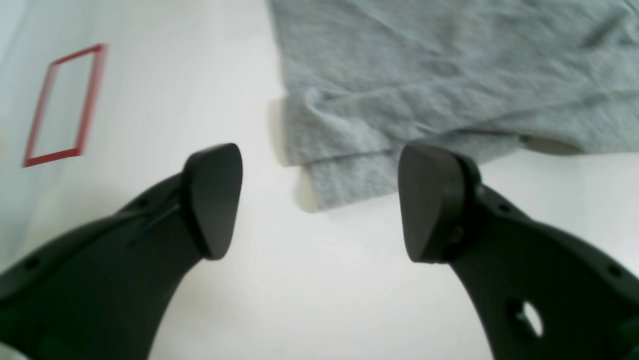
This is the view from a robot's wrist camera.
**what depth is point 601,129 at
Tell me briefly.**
Estimated at 21 cm.

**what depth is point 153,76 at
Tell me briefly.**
Estimated at 31 cm.

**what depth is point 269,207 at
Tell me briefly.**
Estimated at 24 cm.

